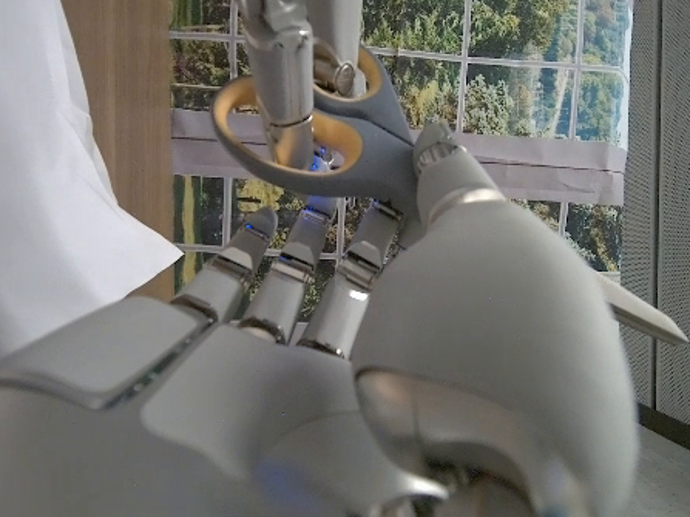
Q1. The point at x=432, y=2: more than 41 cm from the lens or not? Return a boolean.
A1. True

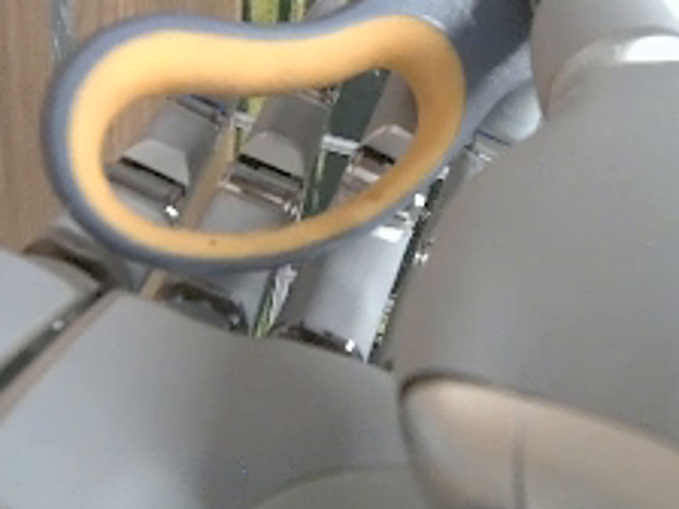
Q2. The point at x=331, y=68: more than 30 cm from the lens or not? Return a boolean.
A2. False

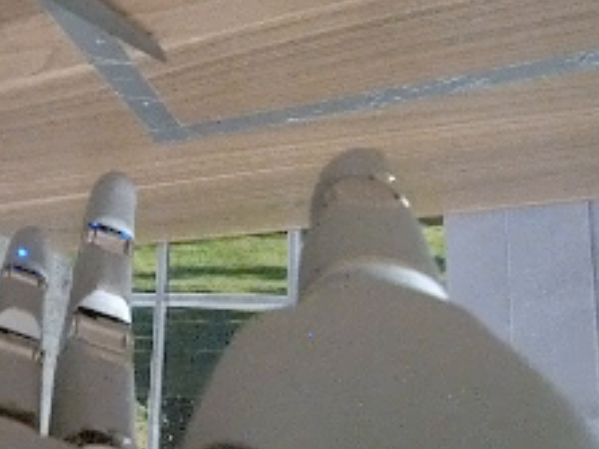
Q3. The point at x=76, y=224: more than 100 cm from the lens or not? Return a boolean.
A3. False

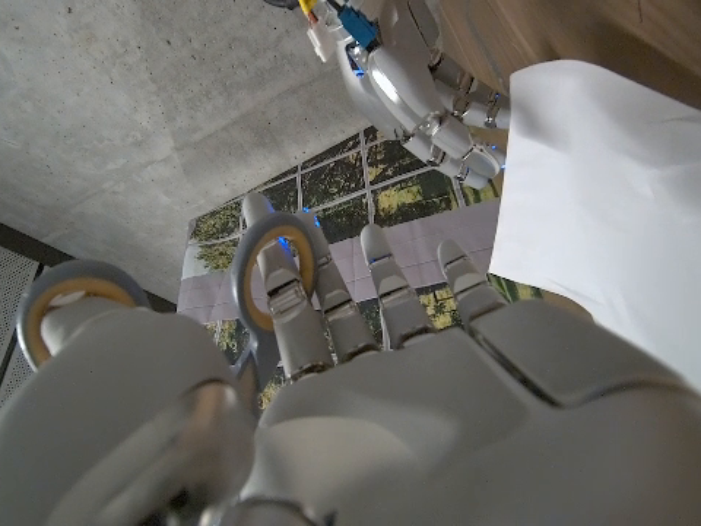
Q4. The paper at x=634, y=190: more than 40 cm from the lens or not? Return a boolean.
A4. False

